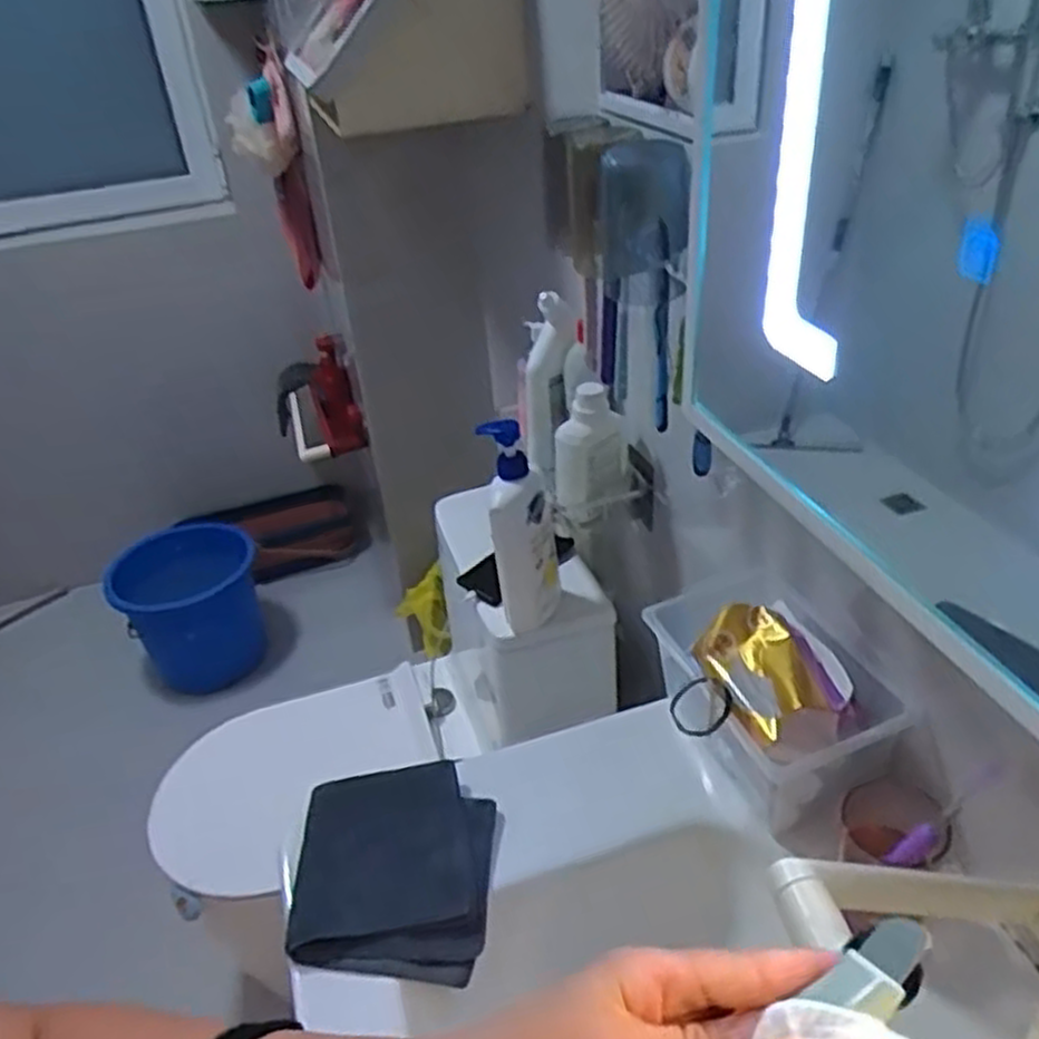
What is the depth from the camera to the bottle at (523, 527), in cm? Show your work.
Edges: (507, 418), (534, 630)
True size across the line of sight ≈ 25.6 cm
Size in pixels = √((534 - 507)² + (630 - 418)²) = 214 px
Focal length ≈ 870 px
Distance = focal length · true size / size in pixels = 870 · 25.6 / 214 = 104.1 cm
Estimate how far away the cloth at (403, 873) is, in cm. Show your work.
Edges: (442, 760), (444, 986)
True size across the line of sight ≈ 18.4 cm
Size in pixels = √((444 - 442)² + (986 - 760)²) = 226 px
Distance = focal length · true size / size in pixels = 870 · 18.4 / 226 = 70.8 cm
